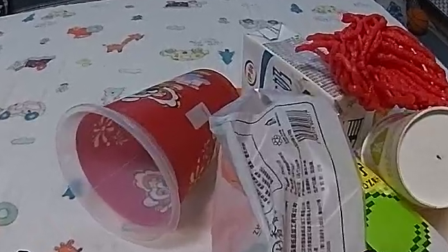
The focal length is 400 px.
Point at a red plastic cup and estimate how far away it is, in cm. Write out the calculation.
Pixel: (131, 156)
Edge pixels: (138, 92), (178, 224)
Apparent span = √((178 − 138)² + (224 − 92)²) = 138 px
Real span ≈ 7.8 cm
Depth = focal length × real span ÷ apparent span = 400 × 7.8 ÷ 138 = 22.6 cm
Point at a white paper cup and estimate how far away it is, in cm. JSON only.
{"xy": [430, 156], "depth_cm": 17.9}
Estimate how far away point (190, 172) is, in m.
0.22
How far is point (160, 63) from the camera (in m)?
0.40
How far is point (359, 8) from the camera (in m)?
0.50
